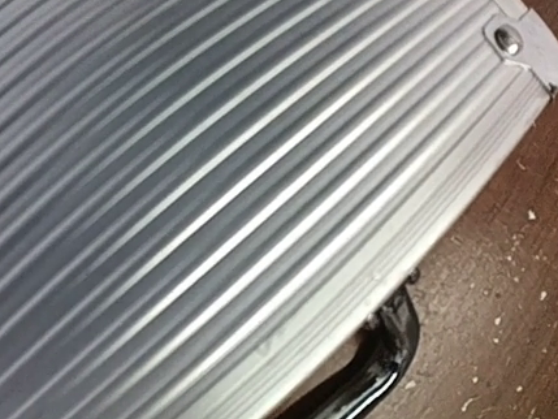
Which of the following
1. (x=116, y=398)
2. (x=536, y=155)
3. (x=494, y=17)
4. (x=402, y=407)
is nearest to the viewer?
(x=116, y=398)

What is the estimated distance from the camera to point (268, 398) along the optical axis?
5.5 cm

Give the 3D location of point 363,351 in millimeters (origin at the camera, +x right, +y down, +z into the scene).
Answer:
(25, 41, 121)

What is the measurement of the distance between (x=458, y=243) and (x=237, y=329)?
0.101 meters

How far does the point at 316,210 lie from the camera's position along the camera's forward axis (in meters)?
0.060

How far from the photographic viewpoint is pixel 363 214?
0.200ft

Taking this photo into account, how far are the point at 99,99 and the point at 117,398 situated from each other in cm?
4.0

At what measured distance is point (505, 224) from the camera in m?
0.138

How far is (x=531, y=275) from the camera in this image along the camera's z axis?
137 millimetres

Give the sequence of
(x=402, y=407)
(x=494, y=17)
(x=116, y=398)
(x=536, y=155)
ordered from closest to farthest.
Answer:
1. (x=116, y=398)
2. (x=494, y=17)
3. (x=402, y=407)
4. (x=536, y=155)

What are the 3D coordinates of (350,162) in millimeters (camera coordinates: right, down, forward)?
(10, -7, 62)

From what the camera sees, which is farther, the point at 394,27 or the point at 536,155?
the point at 536,155

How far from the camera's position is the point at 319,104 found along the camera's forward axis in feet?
0.203

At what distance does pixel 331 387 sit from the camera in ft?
0.383

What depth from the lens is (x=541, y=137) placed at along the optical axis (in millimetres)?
148

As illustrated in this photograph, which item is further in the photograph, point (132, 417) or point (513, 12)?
point (513, 12)

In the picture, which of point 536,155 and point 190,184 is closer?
point 190,184

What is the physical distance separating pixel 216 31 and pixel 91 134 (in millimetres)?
23

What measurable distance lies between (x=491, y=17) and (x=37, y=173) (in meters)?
0.082

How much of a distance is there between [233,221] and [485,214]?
0.361 ft

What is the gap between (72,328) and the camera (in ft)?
0.165

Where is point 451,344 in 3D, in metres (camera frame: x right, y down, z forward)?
(0.055, 0.042, 0.127)
